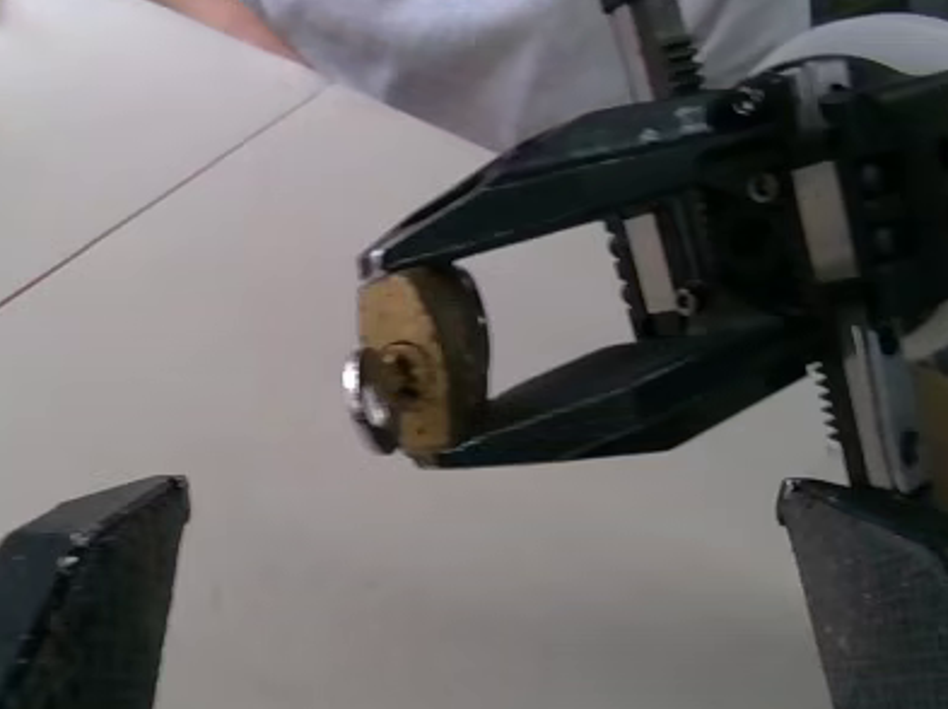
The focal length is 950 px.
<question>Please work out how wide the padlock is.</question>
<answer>19 mm</answer>
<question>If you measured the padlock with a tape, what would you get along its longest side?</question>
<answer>27 mm</answer>
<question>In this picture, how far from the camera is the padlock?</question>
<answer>127 mm</answer>
